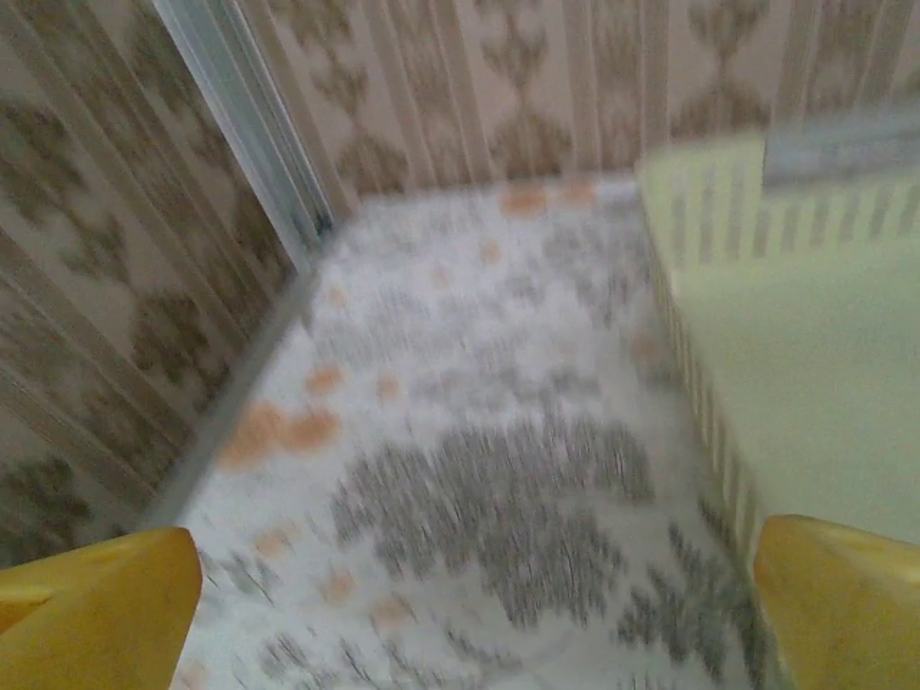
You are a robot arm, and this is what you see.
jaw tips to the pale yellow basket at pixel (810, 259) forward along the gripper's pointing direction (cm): 23.2
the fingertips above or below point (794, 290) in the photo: below
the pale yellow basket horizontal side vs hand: right
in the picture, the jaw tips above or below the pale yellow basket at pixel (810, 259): below
